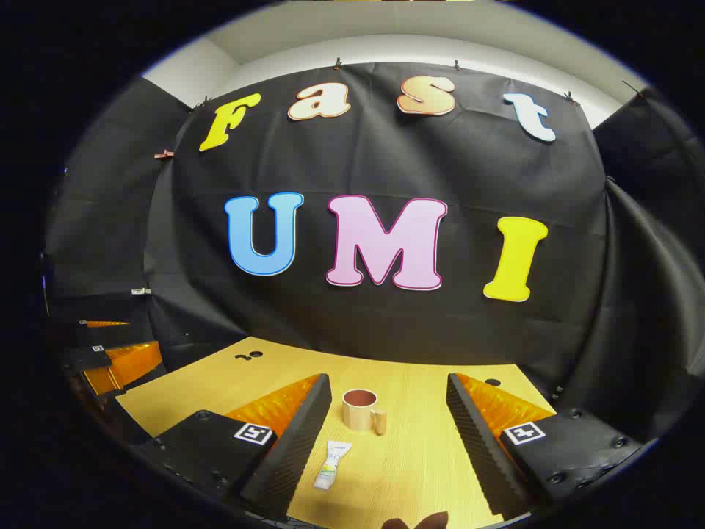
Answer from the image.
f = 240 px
Kindly provide the distance between the desktop at x=416, y=440 and the beige cup at x=362, y=409. Report lengths in mm. Number only. 148
does the beige cup at x=362, y=409 sit closer to the lens than the surface at x=462, y=289 does
Write 1 for yes and 0 for no. 1
quick check: the surface at x=478, y=345 or the desktop at x=416, y=440 closer to cam? desktop at x=416, y=440
Along the viewing direction, how far away is the surface at x=452, y=290, in mm? Number only. 660
Give the depth of the surface at x=309, y=112 relative to the camera. Report lengths in mm. Number only. 671
Find out if the surface at x=438, y=304 is farther than 1000 mm from the camera
Write 1 for yes and 0 for no. 0
